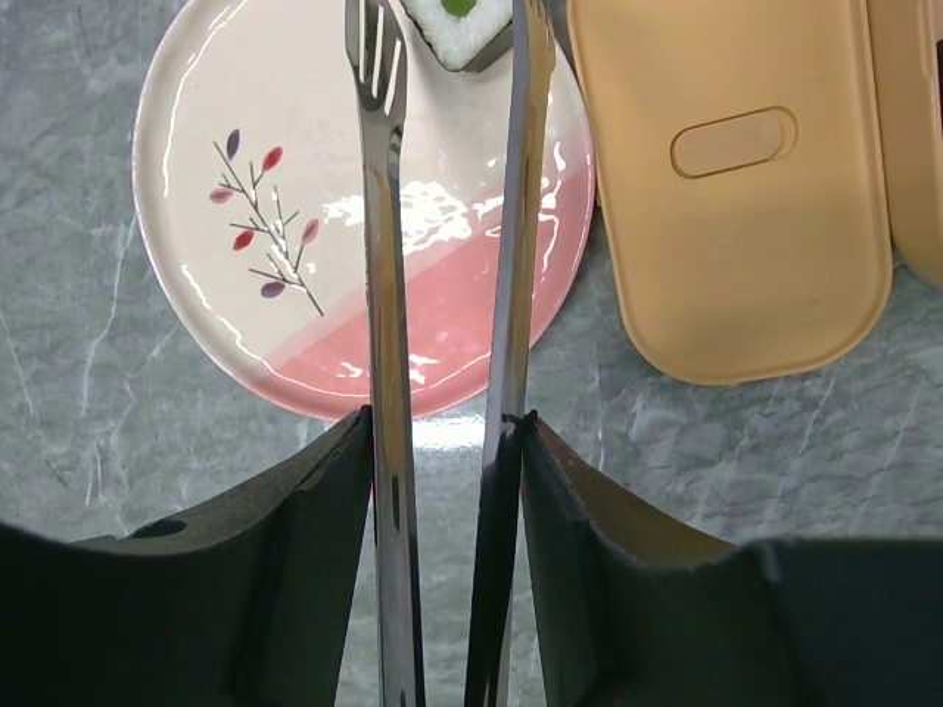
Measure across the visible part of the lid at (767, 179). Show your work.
Physical size ≈ 10.2 cm
Edge pixels: (602, 197), (883, 167)
Apparent size = √((883 - 602)² + (197 - 167)²) = 283 px
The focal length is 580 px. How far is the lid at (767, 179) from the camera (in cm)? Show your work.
Distance = focal length · physical size / apparent size = 580 · 10.2 / 283 = 20.9 cm
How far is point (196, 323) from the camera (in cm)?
27.7
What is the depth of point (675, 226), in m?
0.233
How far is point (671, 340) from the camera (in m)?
0.241
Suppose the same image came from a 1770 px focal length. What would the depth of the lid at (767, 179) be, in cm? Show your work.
Distance = focal length · physical size / apparent size = 1770 · 10.2 / 283 = 63.8 cm
